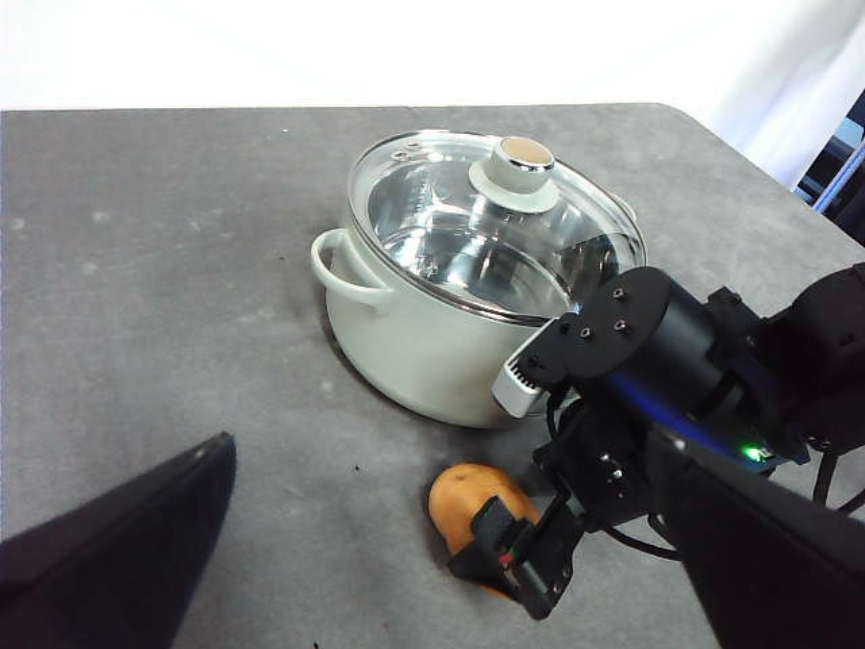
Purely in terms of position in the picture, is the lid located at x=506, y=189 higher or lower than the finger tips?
Higher

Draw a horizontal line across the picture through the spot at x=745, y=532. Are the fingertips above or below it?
Above

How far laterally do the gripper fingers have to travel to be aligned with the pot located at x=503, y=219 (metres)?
Right 0.044 metres

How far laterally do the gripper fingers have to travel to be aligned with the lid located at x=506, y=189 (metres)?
Right 0.045 metres

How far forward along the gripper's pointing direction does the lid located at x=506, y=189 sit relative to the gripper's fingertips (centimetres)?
32.9 centimetres

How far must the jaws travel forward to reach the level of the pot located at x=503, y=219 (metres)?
0.323 metres

